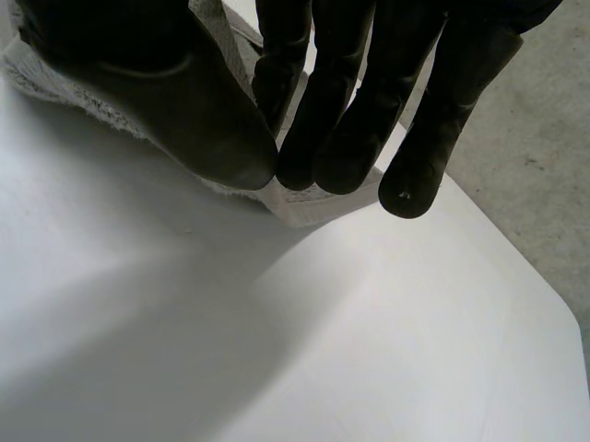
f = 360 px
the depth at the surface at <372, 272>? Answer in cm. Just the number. 29.0
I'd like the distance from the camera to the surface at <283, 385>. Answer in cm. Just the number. 18.0
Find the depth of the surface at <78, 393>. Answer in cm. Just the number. 13.0
